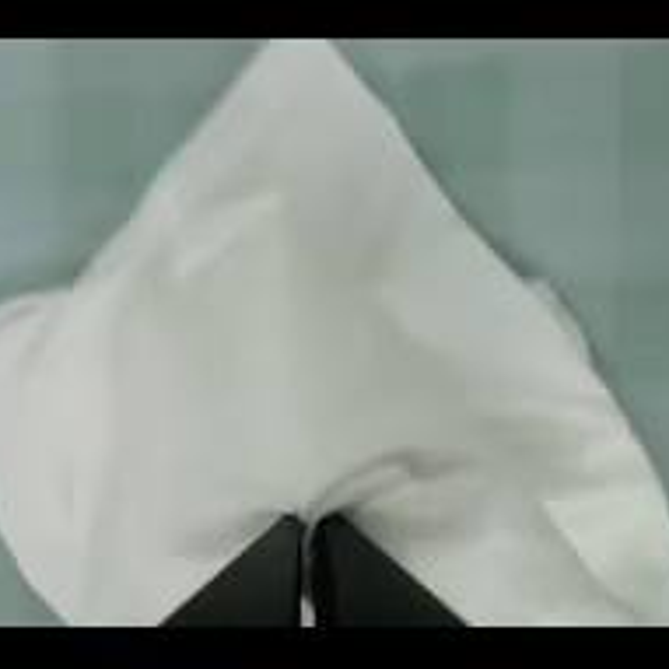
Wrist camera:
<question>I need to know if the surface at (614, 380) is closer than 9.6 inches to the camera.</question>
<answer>Nope.</answer>
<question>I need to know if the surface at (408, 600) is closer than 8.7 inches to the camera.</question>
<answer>Yep.</answer>
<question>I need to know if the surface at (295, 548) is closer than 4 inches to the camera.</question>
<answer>Nope.</answer>
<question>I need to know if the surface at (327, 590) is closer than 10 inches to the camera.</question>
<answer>Yep.</answer>
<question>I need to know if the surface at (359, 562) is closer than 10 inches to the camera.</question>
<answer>Yep.</answer>
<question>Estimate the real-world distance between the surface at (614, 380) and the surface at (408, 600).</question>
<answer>Around 20 centimeters, point to point.</answer>
